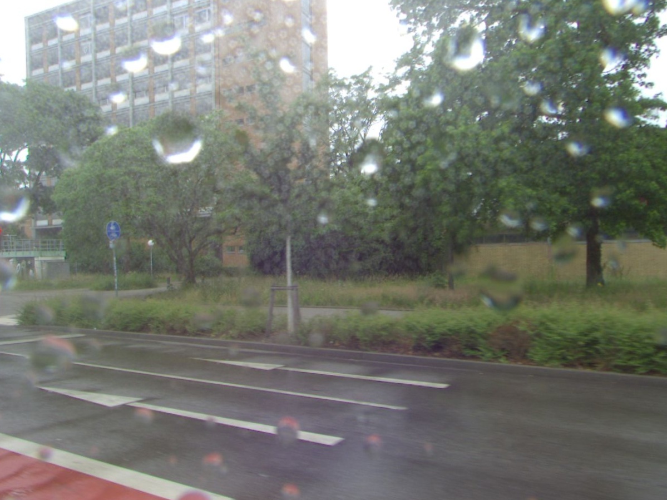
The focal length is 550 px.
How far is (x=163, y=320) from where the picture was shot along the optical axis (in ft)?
43.5

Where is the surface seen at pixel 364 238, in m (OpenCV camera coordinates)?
(1.42, -0.47, 25.31)

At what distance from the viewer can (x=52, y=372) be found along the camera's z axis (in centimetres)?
825

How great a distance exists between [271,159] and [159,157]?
459 inches

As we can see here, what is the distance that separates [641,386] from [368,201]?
779 inches

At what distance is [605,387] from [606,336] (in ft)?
2.90

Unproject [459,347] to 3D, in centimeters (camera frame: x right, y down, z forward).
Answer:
(213, 160, 938)

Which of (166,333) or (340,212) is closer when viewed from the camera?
(166,333)

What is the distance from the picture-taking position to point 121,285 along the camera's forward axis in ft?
109

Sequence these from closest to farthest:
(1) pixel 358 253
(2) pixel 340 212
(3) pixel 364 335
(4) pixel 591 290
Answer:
(3) pixel 364 335 < (4) pixel 591 290 < (2) pixel 340 212 < (1) pixel 358 253

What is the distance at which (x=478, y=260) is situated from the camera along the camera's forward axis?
2902 cm

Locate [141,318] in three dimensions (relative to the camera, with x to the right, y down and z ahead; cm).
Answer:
(-483, 166, 1343)

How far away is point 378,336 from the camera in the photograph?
10.2m

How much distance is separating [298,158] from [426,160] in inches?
152

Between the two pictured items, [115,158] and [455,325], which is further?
[115,158]

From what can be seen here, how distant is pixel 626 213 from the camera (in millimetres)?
16910

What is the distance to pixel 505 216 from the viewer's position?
1654 cm

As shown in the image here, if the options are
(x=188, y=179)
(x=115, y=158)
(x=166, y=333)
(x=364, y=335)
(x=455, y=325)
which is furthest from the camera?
(x=188, y=179)

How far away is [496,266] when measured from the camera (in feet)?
93.9

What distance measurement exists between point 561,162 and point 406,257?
13.3 meters

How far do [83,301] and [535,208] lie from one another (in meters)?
13.3

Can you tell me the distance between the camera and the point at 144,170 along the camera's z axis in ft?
69.0

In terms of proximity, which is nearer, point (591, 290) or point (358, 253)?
point (591, 290)
